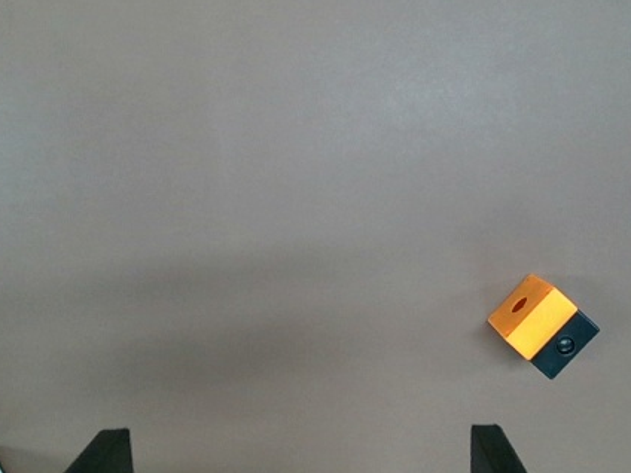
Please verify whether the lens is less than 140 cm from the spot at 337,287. Yes.
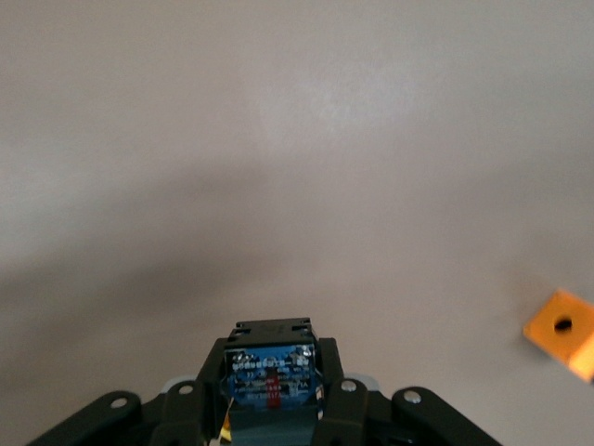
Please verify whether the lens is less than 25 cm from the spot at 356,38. No.
